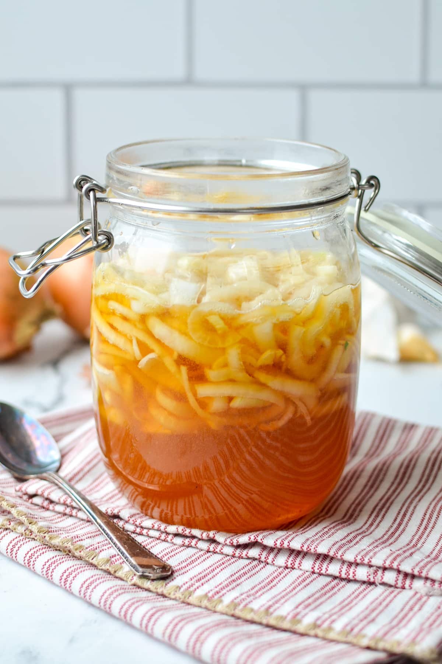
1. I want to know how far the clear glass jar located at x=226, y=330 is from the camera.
around 0.451 meters
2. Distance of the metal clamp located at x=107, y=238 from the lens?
around 0.476 meters
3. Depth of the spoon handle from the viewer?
around 0.481 meters
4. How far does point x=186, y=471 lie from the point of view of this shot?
around 0.477 meters
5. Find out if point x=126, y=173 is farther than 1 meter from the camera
no
